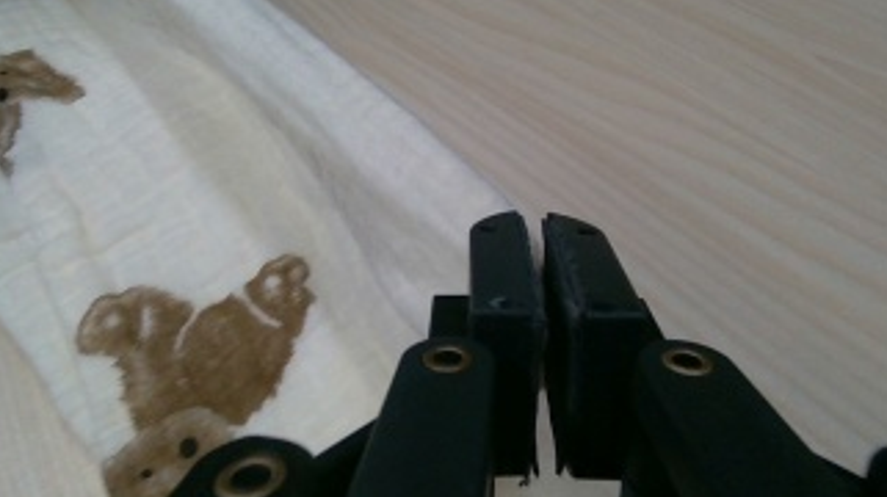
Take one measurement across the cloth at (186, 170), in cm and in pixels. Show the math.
Physical size ~ 12.5 cm
Edge pixels: (32, 357), (303, 30)
Size in the image = sqrt((303 - 32)**2 + (357 - 30)**2) = 425 px
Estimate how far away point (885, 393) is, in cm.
15.2
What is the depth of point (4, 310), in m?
0.180
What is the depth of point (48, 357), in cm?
17.0
